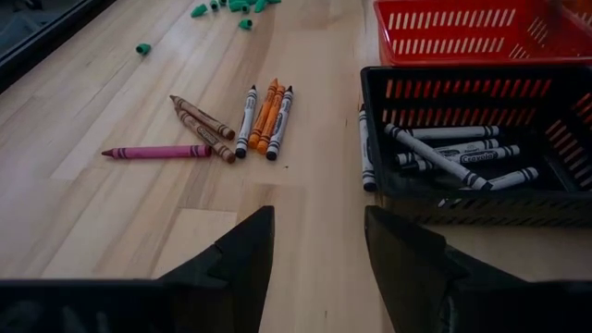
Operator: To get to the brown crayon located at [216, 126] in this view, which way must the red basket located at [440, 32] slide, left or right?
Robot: left
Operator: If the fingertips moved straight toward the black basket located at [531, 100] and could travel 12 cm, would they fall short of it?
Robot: Yes.
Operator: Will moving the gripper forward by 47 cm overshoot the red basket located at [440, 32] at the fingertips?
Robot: Yes.
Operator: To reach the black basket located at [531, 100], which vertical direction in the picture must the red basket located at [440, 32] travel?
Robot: down
